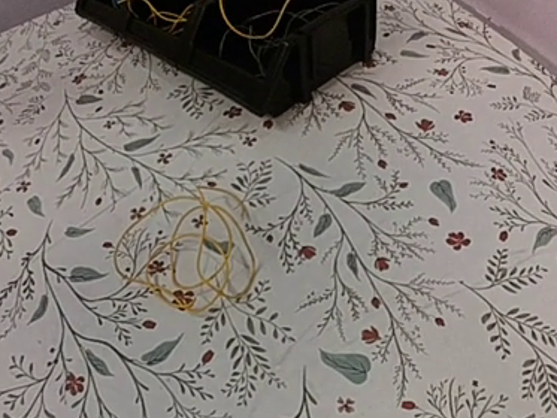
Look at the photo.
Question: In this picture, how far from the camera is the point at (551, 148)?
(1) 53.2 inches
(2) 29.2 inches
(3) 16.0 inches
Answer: (3) 16.0 inches

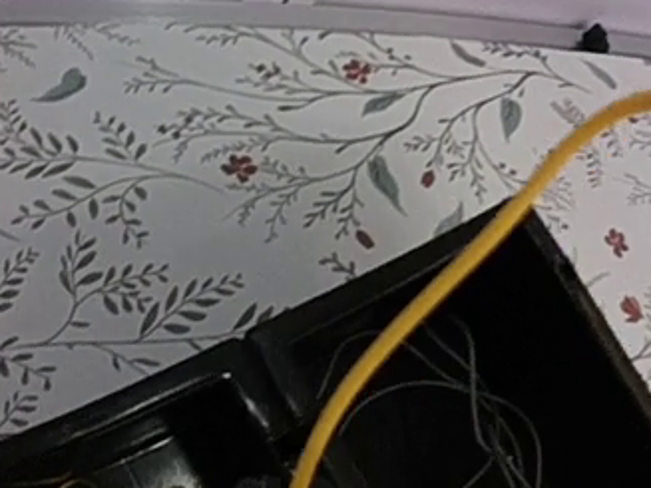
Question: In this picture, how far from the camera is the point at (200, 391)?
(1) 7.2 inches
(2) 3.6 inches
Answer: (1) 7.2 inches

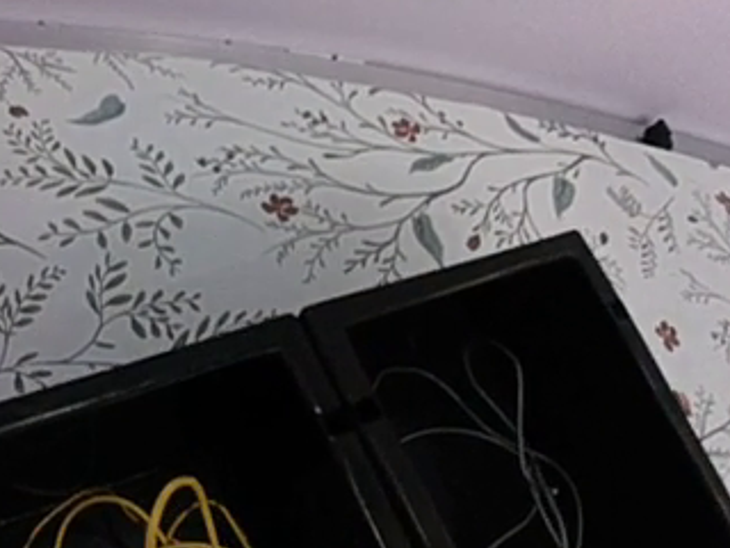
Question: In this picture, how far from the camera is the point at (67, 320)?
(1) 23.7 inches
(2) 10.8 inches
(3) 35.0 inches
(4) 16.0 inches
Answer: (2) 10.8 inches

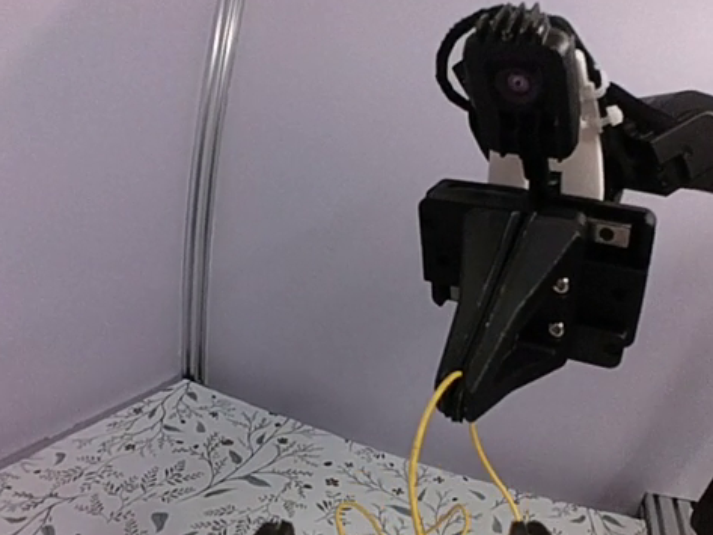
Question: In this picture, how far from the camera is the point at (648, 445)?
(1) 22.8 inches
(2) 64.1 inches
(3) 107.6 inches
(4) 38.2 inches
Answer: (1) 22.8 inches

